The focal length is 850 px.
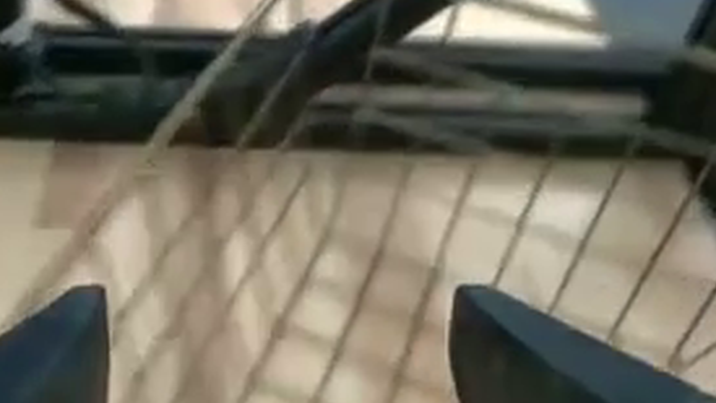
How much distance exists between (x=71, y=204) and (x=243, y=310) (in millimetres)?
97

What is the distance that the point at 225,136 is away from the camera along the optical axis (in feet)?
1.368

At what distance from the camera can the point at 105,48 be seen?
0.434m

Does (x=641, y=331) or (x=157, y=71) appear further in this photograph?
(x=157, y=71)

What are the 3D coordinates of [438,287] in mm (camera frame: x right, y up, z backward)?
(33, -37, -378)

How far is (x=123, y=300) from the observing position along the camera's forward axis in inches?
13.37

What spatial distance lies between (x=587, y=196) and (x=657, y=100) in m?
0.080

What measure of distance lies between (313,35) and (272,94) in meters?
0.037

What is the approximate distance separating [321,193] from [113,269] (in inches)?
4.24

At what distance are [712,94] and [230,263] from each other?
254mm

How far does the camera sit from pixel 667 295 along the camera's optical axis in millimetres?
399

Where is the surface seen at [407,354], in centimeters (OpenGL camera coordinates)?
(1.8, -6.1, -34.9)

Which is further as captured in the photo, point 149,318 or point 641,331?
point 641,331

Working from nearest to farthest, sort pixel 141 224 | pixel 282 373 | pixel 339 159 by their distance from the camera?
pixel 282 373 → pixel 141 224 → pixel 339 159

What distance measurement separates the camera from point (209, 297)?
349mm

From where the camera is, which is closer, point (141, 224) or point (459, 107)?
point (141, 224)

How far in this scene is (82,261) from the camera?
351mm

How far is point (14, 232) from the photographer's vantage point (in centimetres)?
35.4

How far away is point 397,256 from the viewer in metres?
0.387

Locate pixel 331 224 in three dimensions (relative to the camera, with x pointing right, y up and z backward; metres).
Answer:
(-0.014, -0.011, -0.392)

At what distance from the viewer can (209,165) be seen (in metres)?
0.408

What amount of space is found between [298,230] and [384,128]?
8.5 centimetres

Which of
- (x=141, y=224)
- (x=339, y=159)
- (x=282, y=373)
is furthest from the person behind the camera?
(x=339, y=159)
